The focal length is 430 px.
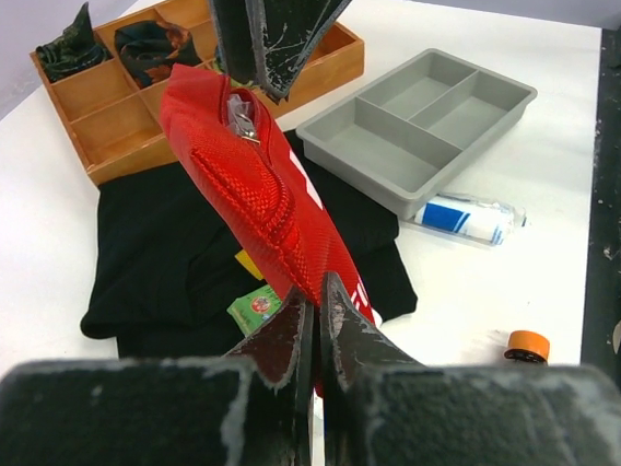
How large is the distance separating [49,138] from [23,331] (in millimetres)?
259

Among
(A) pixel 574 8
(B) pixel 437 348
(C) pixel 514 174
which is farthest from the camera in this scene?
(A) pixel 574 8

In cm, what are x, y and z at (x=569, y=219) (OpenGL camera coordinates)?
(25.0, 1.3, -40.0)

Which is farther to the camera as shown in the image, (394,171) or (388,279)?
(394,171)

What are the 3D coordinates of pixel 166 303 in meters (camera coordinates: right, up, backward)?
(-0.117, -0.058, -0.353)

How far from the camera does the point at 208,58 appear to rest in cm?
58.0

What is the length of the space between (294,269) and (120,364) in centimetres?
9.8

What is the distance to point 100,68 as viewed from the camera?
1.722 feet

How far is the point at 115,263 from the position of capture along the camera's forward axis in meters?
0.387

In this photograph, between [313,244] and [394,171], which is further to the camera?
[394,171]

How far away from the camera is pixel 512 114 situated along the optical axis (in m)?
0.432

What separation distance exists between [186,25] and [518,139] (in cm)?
48.8

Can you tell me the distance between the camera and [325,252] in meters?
0.145

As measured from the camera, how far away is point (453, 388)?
32mm

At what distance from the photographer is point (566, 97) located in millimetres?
494

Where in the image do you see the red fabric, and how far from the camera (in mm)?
(258,199), 135 mm

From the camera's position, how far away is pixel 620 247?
388 mm

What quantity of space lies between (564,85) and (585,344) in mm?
329
